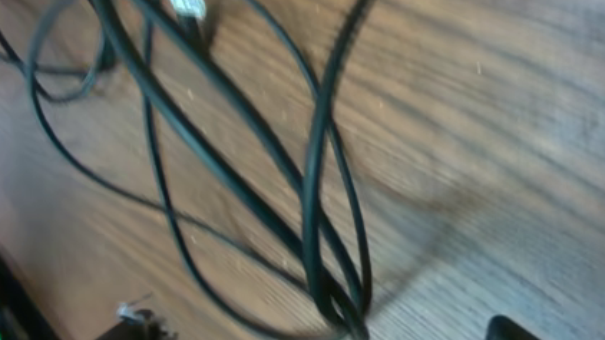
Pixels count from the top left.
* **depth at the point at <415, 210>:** 170 millimetres.
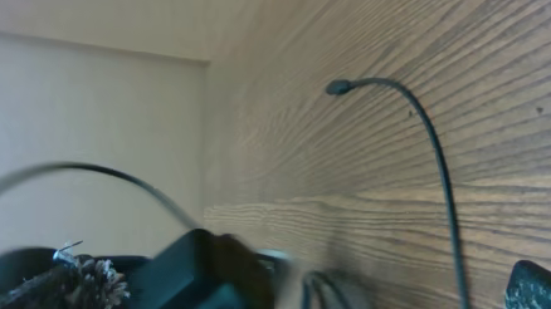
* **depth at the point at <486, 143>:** 235 millimetres.
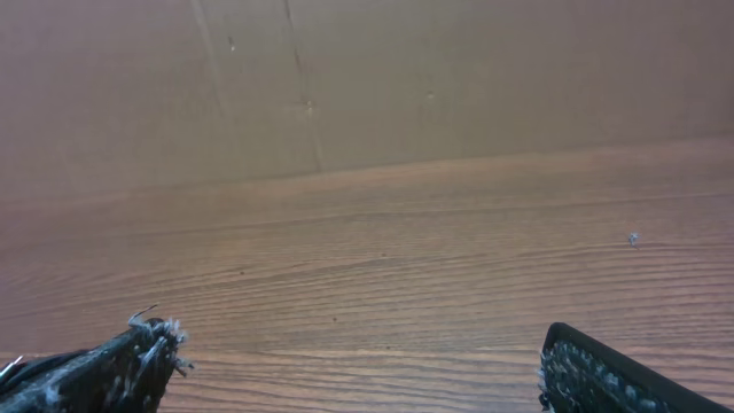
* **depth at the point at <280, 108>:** 600 millimetres.
